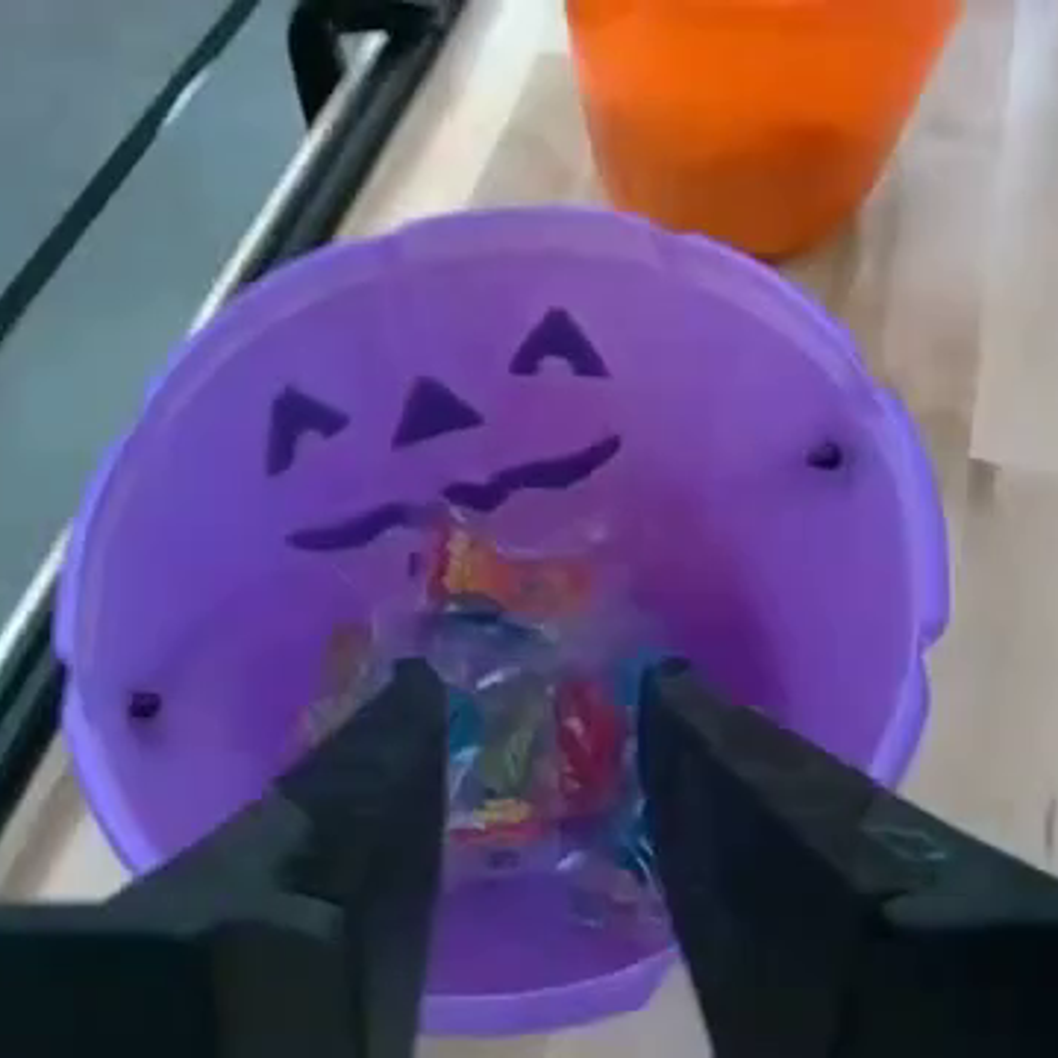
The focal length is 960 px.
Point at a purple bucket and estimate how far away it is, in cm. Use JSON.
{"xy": [609, 339], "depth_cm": 25.3}
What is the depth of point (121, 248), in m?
1.752
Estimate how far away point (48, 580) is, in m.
0.341
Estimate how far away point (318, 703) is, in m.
0.288
